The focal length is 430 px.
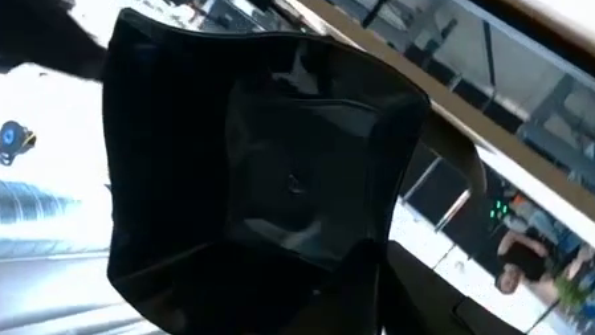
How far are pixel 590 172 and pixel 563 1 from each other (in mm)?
2738

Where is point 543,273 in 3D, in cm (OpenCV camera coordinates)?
(194.0, 83.3, 314.0)

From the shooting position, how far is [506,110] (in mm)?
4240

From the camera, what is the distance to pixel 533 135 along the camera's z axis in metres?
2.890

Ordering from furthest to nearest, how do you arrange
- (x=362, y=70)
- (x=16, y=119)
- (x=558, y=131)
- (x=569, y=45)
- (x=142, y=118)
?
1. (x=16, y=119)
2. (x=558, y=131)
3. (x=569, y=45)
4. (x=142, y=118)
5. (x=362, y=70)

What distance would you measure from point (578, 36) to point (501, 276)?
3465 mm

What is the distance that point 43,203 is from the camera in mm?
2964

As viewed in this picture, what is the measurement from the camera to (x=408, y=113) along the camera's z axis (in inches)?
3.95

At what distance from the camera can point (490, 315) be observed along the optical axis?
0.210 feet

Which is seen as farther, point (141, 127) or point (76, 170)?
point (76, 170)

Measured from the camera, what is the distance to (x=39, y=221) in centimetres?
295.3

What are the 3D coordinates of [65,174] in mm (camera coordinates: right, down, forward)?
(-1719, 55, 3400)

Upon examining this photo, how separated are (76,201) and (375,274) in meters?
3.443

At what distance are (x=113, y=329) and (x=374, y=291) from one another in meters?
3.334

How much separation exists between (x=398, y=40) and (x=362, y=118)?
12.450 feet

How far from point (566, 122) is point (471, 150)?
3237mm

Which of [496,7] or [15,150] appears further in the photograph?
[15,150]

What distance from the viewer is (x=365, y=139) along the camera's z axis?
0.371 feet

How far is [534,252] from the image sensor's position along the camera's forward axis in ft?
10.285

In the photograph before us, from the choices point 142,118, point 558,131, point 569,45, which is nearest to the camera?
point 142,118

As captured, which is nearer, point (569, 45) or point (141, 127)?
point (141, 127)

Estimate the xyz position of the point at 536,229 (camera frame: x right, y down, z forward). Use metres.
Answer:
(1.835, 0.477, 3.094)

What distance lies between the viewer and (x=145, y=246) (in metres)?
0.139
